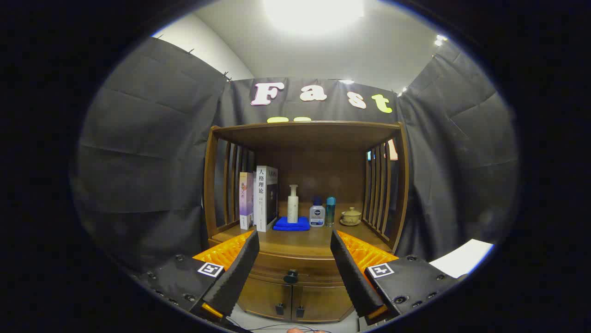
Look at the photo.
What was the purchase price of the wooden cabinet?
The photograph does not indicate what the cabinet cost.
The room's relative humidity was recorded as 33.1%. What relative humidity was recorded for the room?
33.1%
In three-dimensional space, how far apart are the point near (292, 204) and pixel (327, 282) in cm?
Around 36 centimetres.
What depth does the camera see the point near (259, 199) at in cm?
Around 49 centimetres.
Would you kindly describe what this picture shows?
A wide-angle view shows two gripper jaws in front of a wooden cabinet holding books, bottles and a small lidded cup, with dark curtains and large decorative letters behind it.
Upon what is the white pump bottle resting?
A blue item on the wooden shelf
